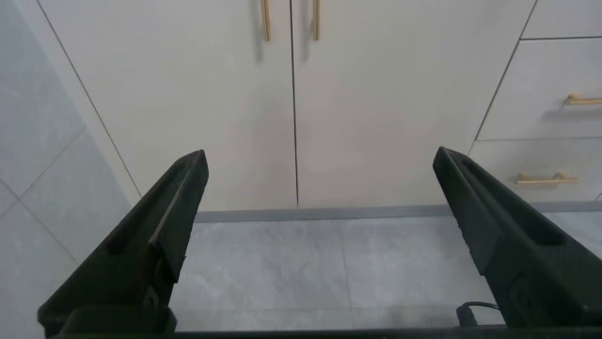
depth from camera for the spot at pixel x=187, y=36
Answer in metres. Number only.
0.535
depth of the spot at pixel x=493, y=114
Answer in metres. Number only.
0.678
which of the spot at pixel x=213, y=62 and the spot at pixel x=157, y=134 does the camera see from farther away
spot at pixel x=157, y=134
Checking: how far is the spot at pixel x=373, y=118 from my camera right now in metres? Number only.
0.673
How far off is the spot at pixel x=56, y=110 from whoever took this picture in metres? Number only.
0.561
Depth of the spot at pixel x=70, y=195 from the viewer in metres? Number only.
0.588
